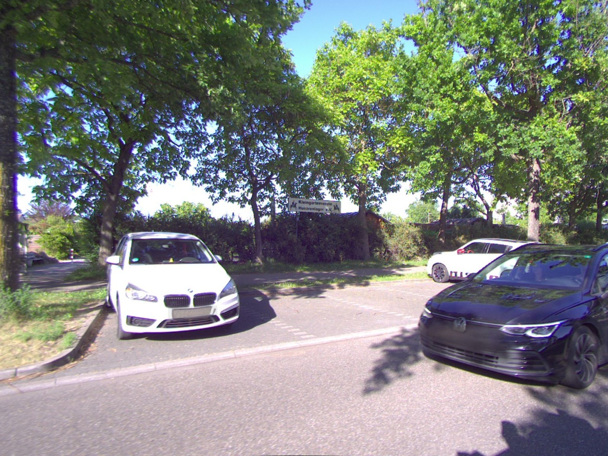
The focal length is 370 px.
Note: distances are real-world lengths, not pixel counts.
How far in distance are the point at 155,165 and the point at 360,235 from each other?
10.3 meters

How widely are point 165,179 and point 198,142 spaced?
2.73 m

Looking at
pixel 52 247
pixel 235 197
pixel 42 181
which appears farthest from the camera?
pixel 52 247

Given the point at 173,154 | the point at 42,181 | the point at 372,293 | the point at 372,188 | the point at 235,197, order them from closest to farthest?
1. the point at 372,293
2. the point at 42,181
3. the point at 173,154
4. the point at 235,197
5. the point at 372,188

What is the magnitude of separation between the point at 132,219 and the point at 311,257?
7.76m

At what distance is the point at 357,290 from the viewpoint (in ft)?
34.5

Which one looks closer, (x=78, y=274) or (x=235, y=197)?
(x=78, y=274)

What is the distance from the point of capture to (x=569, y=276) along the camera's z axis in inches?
238

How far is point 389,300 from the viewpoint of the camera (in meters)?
9.05

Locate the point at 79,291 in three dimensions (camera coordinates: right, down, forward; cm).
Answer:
(-499, 135, 827)

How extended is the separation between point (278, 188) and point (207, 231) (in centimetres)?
468

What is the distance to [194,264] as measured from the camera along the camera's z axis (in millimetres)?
6166

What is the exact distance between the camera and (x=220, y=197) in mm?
18512

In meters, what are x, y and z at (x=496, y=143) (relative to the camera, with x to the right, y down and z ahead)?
(6.32, -2.66, 12.34)

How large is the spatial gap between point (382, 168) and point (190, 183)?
39.3ft

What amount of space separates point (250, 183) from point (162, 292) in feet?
48.9

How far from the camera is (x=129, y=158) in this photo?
14289 millimetres

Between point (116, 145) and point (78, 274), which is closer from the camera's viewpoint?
point (78, 274)

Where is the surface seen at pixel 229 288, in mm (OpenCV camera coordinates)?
(-1181, 922, 5922)

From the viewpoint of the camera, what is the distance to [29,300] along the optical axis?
5867 millimetres

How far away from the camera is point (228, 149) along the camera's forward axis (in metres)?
17.9

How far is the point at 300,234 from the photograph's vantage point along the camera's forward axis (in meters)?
17.3

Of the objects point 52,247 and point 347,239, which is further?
point 52,247
